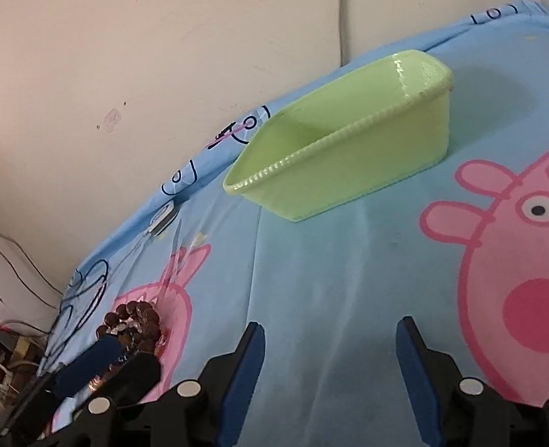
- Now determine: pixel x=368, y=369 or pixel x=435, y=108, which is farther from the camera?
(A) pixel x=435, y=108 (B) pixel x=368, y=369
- (A) pixel x=435, y=108
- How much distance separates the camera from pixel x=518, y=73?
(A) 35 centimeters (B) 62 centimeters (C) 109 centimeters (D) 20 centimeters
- (D) 20 centimeters
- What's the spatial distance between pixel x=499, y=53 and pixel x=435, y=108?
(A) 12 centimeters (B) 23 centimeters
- (B) 23 centimeters
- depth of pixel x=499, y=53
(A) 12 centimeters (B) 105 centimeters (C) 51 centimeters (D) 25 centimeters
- (D) 25 centimeters
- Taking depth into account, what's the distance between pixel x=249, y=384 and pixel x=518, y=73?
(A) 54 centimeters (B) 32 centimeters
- (B) 32 centimeters
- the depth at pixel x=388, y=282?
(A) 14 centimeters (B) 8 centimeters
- (A) 14 centimeters
